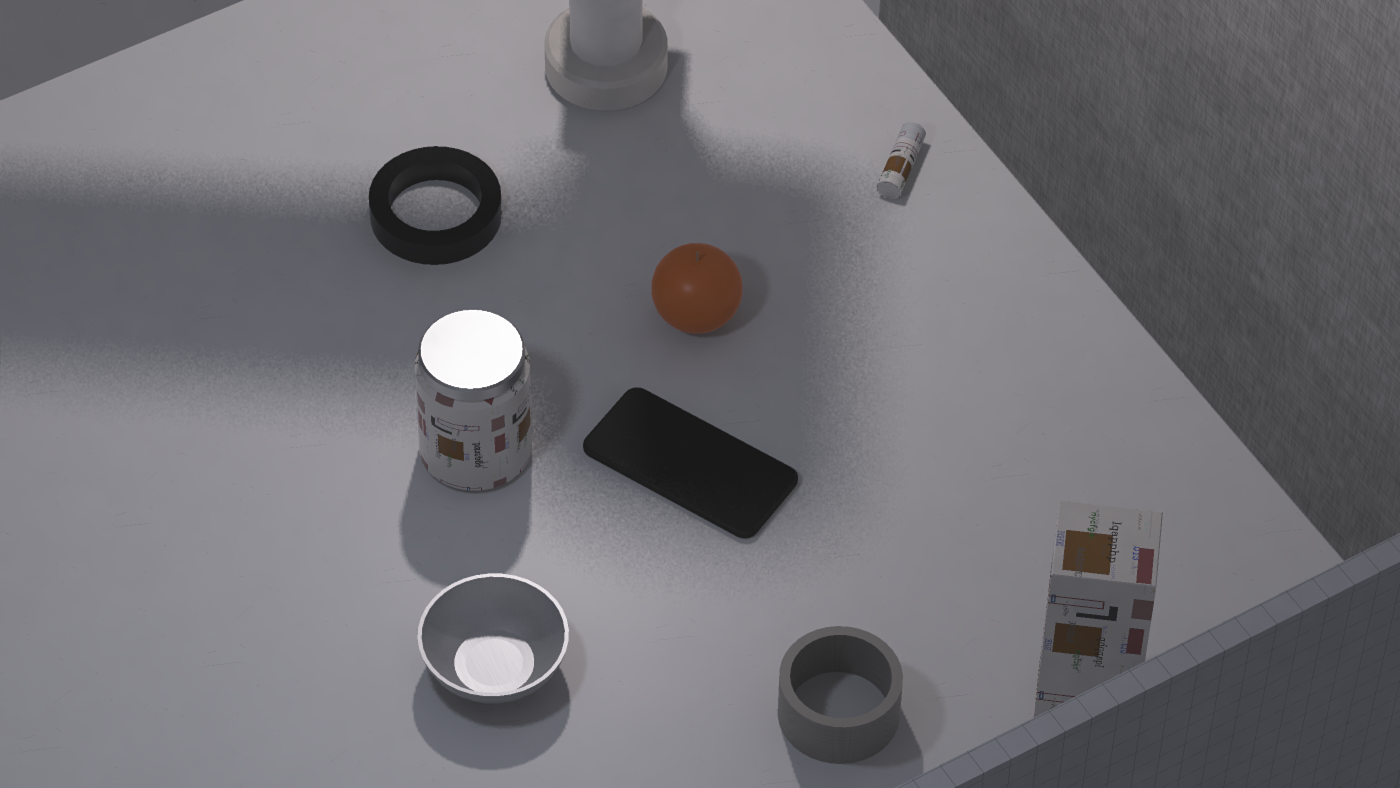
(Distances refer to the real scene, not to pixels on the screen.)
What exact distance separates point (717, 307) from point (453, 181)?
0.279 m

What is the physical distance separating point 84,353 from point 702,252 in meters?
0.500

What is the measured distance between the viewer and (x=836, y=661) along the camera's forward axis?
3441 mm

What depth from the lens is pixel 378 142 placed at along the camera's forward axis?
148.97 inches

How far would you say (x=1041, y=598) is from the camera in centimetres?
349.8

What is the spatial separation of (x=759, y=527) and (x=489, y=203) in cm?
38.3

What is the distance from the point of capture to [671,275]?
11.865 feet

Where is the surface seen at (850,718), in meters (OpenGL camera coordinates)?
(0.111, -0.240, -3.367)

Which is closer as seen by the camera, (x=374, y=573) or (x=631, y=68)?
(x=374, y=573)

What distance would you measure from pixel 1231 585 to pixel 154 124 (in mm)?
983

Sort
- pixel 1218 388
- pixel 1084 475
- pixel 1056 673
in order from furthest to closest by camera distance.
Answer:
pixel 1218 388 → pixel 1084 475 → pixel 1056 673

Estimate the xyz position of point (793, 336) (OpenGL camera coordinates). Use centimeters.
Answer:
(7.5, 4.6, -365.8)

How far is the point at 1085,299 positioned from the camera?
3687 millimetres

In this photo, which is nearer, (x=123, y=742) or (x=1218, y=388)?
(x=123, y=742)

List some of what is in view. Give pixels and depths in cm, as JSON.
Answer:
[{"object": "phone", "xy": [690, 462], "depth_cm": 356.6}]

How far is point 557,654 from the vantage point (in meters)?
3.429

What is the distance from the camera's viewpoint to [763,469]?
11.688 ft

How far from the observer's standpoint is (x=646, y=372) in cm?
363.3
